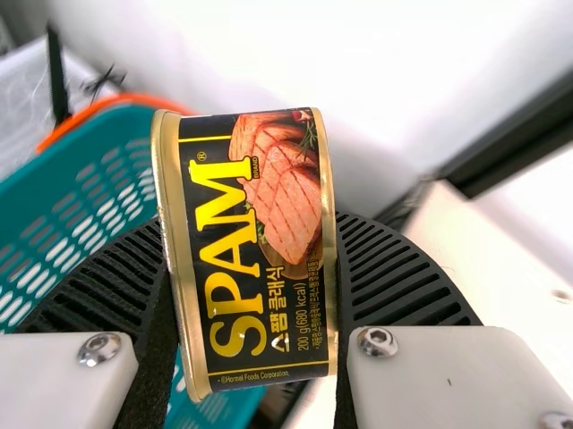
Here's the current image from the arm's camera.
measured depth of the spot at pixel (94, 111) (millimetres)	324
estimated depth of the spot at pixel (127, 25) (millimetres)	562
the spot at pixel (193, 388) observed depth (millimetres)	100
